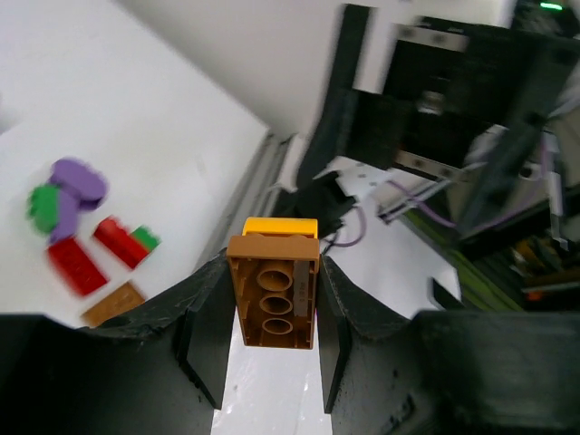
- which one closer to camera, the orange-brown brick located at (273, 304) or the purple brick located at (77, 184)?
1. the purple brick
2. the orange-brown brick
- 2
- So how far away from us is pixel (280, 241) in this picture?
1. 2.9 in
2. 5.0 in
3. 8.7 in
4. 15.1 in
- 2
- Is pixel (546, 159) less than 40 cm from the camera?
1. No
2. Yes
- 1
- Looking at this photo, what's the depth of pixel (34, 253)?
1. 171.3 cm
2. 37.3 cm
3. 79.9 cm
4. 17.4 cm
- 2
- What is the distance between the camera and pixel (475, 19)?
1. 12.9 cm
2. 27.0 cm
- 2
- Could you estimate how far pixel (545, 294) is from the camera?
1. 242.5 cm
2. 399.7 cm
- 2
